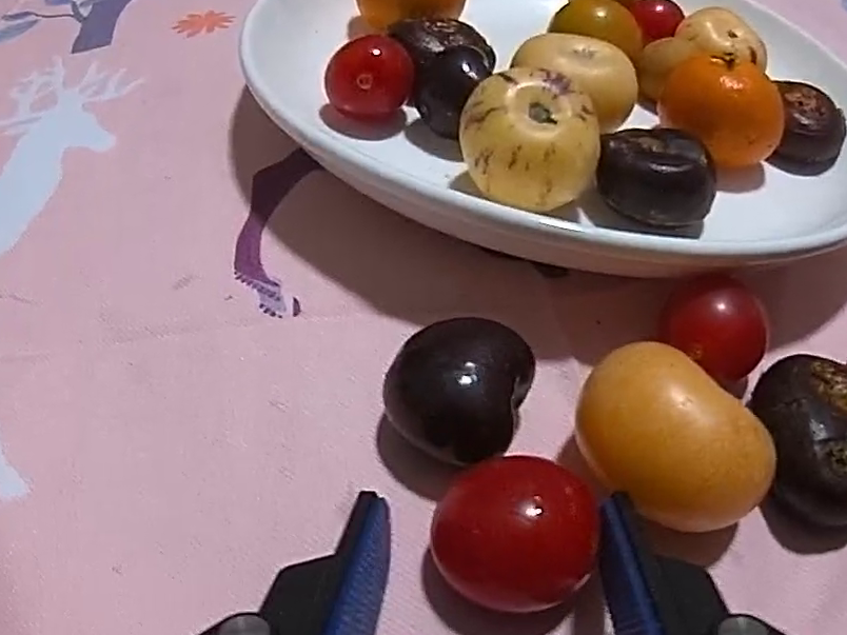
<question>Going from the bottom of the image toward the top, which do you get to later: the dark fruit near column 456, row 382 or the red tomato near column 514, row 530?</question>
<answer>the dark fruit</answer>
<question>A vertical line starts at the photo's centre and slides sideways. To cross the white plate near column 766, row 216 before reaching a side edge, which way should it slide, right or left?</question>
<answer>right</answer>
